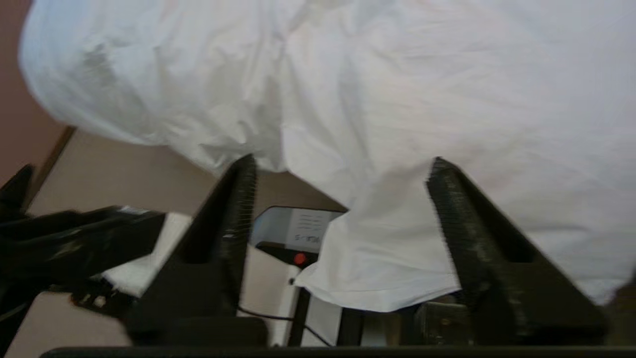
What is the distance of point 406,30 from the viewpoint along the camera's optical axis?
13.71 inches

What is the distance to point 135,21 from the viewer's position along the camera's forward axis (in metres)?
0.64

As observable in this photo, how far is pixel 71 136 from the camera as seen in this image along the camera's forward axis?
179.4 centimetres

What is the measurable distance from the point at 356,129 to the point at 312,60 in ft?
0.39

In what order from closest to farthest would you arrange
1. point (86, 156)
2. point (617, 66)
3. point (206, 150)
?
point (617, 66) < point (206, 150) < point (86, 156)

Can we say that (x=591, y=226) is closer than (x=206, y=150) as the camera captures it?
Yes

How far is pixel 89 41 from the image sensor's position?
28.56 inches

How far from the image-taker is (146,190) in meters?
1.39

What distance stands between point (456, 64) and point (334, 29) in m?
0.17

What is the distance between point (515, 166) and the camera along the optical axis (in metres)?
0.33

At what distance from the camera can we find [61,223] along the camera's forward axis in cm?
30.3

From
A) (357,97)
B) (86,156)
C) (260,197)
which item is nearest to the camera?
(357,97)

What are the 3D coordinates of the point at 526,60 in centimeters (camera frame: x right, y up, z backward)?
(19.7, 11.3, -30.1)

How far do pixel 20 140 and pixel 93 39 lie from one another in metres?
1.33

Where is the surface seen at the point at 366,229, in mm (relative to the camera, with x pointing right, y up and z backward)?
(67, -68, -447)

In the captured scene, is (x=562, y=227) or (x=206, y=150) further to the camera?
(x=206, y=150)

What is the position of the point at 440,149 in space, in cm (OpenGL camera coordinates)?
(13.6, 3.4, -35.7)

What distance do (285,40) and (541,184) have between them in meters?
0.37

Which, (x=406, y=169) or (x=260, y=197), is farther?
(x=260, y=197)

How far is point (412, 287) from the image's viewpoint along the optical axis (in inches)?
15.62

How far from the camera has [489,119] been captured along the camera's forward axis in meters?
0.33

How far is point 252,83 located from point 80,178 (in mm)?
1557

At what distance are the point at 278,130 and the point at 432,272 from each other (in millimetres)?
349
